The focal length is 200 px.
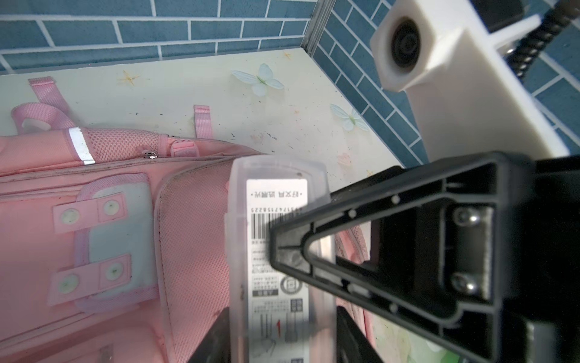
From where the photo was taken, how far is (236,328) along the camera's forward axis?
7.3 cm

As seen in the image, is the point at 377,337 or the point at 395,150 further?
the point at 395,150

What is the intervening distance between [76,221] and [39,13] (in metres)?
0.316

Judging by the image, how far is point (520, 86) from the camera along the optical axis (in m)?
0.067

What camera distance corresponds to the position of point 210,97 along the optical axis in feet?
1.277

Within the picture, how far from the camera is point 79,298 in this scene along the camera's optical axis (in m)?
0.167

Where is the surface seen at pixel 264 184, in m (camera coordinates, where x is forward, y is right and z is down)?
(0.074, -0.007, -0.004)

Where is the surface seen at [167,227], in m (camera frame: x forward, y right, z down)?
(0.194, -0.111, 0.028)

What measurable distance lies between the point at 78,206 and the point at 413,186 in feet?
0.881

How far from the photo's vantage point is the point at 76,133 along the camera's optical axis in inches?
8.64

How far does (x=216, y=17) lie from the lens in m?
0.433

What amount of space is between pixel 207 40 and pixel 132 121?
0.894 feet

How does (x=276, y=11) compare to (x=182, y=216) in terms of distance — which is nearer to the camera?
(x=182, y=216)

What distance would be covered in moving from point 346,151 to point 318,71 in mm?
256

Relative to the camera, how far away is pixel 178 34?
416 mm

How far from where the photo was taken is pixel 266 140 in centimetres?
39.6

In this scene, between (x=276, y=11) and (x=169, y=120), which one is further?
(x=276, y=11)

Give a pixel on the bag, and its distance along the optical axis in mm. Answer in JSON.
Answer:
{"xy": [94, 235], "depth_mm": 189}

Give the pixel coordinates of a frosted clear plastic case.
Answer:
(280, 201)
